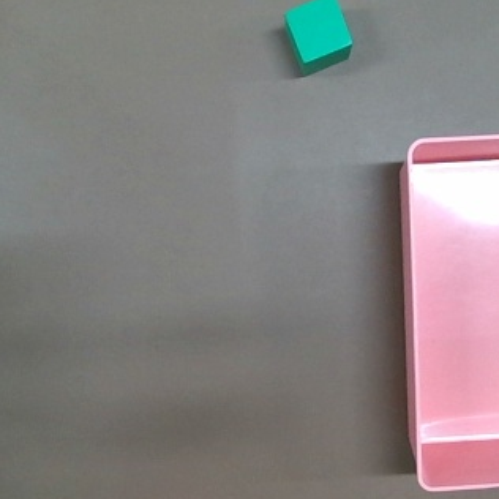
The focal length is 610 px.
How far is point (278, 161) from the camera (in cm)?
61.8
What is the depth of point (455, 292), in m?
0.641
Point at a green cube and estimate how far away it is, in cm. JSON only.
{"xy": [319, 30], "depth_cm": 55.5}
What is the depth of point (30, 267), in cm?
63.3
